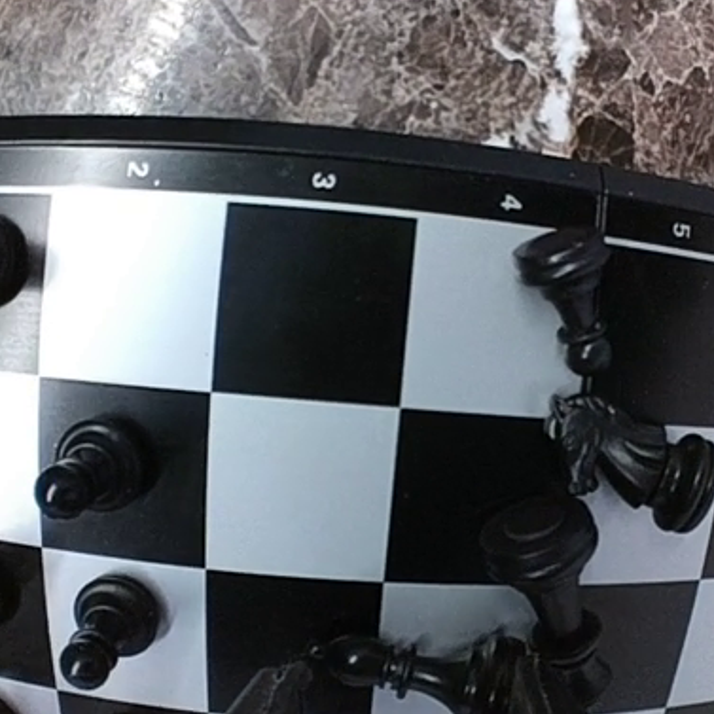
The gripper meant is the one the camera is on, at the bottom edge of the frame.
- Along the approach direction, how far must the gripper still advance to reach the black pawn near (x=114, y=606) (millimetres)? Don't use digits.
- Ten millimetres
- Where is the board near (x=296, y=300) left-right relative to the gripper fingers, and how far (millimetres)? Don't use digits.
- Left by eighteen millimetres
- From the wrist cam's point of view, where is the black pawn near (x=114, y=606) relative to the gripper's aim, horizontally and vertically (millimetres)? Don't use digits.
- Left by fifty millimetres / up by seven millimetres
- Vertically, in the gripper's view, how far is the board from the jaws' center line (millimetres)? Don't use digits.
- Up by fifty-two millimetres
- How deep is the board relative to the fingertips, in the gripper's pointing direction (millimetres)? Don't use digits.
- Thirty-seven millimetres
